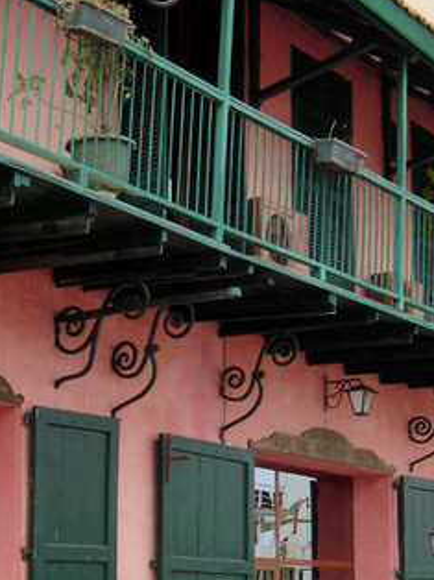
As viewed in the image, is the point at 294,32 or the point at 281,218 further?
the point at 294,32

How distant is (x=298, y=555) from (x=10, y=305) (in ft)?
15.8

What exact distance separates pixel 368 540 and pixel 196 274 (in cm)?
510

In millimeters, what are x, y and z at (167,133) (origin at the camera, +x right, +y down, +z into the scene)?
(-375, -1157, 9561)

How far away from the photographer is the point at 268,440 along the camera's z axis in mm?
10978

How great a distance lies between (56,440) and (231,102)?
2.65 metres

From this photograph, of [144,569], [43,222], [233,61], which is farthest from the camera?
[233,61]

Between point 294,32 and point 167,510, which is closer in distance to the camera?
point 167,510

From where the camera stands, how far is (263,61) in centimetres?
1156

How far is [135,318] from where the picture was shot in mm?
9272

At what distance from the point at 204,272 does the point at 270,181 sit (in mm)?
2360

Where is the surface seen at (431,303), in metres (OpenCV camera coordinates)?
(2.06, 0.14, 12.23)

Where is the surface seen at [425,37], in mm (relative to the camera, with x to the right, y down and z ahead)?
(1773, -2130, 11046)

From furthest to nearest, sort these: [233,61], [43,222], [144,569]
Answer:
[233,61] > [144,569] > [43,222]

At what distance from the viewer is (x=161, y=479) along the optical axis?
9597mm

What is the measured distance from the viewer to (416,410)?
44.3ft

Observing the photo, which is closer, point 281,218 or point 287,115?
point 281,218

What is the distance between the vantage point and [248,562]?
1033cm

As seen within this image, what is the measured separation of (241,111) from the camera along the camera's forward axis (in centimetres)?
910

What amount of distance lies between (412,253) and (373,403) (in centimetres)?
175

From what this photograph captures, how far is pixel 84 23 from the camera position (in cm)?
761

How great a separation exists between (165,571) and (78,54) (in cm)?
389

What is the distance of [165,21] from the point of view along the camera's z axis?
33.7ft
